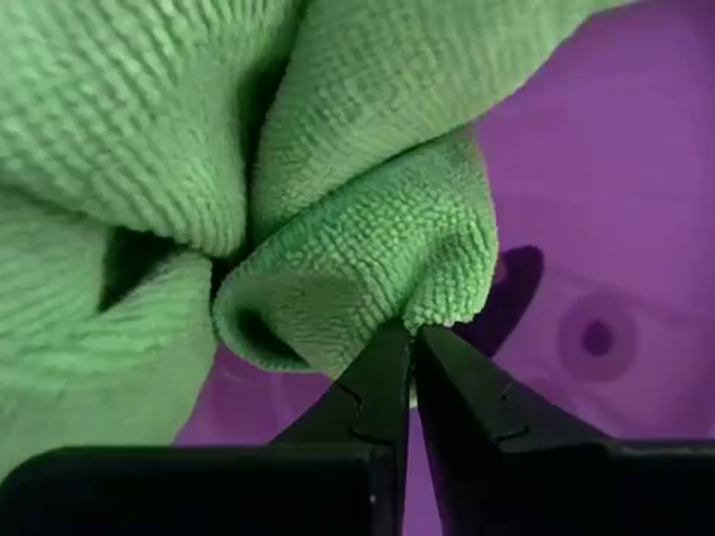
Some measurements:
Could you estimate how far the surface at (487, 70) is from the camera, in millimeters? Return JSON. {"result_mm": 80}
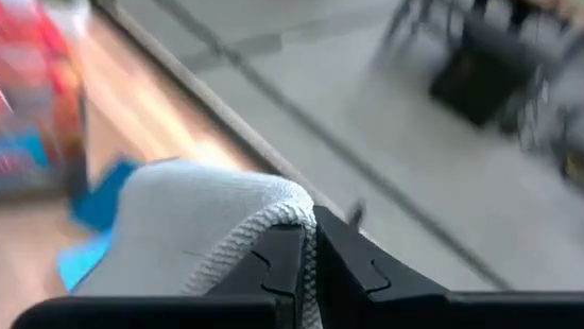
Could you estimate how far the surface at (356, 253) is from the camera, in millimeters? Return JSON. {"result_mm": 74}
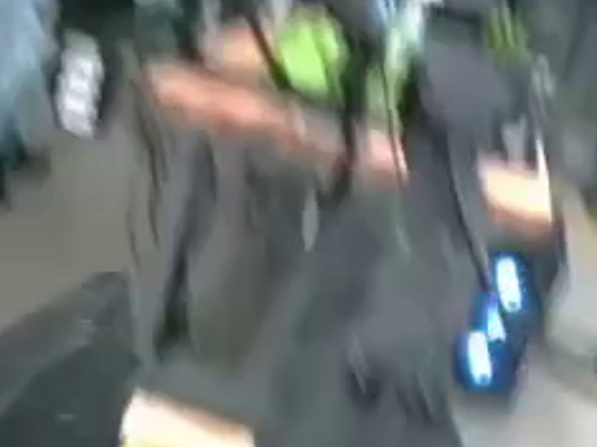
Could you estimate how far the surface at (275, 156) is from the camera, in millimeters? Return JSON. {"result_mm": 1473}
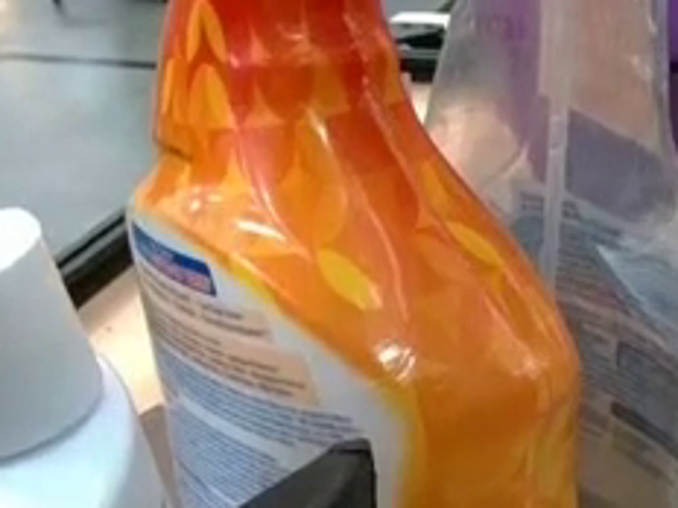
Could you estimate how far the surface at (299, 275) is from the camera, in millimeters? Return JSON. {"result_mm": 189}
